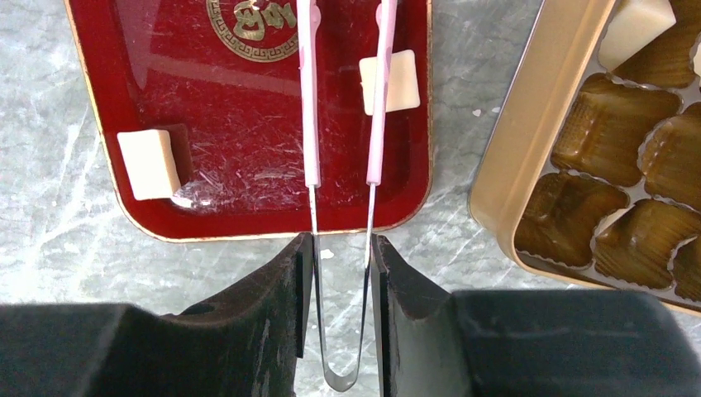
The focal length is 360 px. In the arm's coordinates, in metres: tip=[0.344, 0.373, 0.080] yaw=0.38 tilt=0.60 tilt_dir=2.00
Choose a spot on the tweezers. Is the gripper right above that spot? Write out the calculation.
Tweezers: at (341, 382)
Spot straight below the gripper: (351, 199)
Gap right in the picture ≈ -0.008 m
Gap up in the picture ≈ -0.137 m
Picture right, in the arm's axes = (cos(yaw), sin(yaw)) = (cos(0.38), sin(0.38)) = (0.929, 0.371)
Picture up, in the arm's axes = (-sin(yaw), cos(yaw)) = (-0.371, 0.929)
Move = gap right · picture right + gap up · picture up = -0.008 · (0.929, 0.371) + (-0.137) · (-0.371, 0.929) = (0.043, -0.130) m
Goal = tip + move = (0.344, 0.373) + (0.043, -0.130) = (0.387, 0.243) m
Length of the move = √(0.043² + (-0.130)²) = 0.137 m
Lined up (within 0.02 m)? 0.137 ≥ 0.02, so no
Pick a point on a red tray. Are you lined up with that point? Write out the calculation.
Red tray: at (191, 61)
Spot straight below the gripper: (351, 199)
Gap right in the picture ≈ -0.084 m
Gap up in the picture ≈ 0.076 m
Picture right, in the arm's axes = (cos(yaw), sin(yaw)) = (cos(0.38), sin(0.38)) = (0.929, 0.371)
Picture up, in the arm's axes = (-sin(yaw), cos(yaw)) = (-0.371, 0.929)
Move = gap right · picture right + gap up · picture up = -0.084 · (0.929, 0.371) + 0.076 · (-0.371, 0.929) = (-0.106, 0.039) m
Goal = tip + move = (0.344, 0.373) + (-0.106, 0.039) = (0.238, 0.412) m
Length of the move = √((-0.106)² + 0.039²) = 0.113 m
Lined up (within 0.02 m)? 0.113 ≥ 0.02, so no
